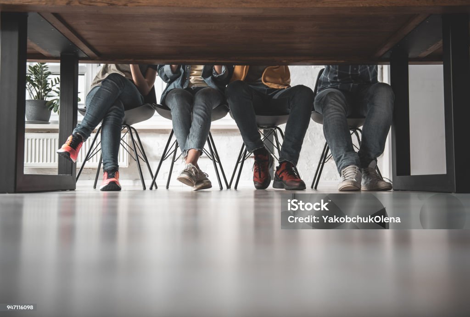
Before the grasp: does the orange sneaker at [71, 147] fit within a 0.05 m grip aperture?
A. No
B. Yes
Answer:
A
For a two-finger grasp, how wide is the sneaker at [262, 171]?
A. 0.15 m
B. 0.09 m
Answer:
B
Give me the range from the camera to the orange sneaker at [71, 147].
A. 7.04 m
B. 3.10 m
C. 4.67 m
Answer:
B
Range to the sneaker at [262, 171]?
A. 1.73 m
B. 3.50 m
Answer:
B
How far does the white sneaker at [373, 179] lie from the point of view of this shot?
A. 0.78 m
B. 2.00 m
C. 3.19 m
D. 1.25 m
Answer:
C
